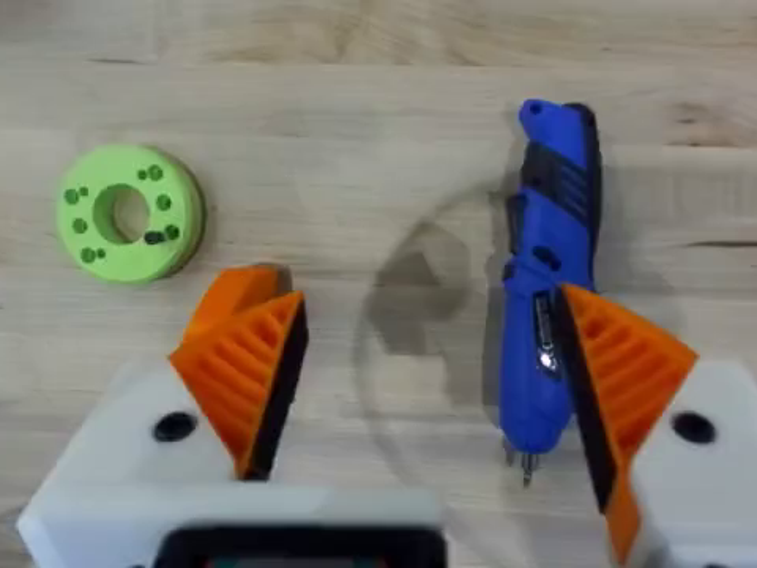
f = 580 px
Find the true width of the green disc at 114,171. 9.2 centimeters
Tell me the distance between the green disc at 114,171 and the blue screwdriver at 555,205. 27.3 centimeters
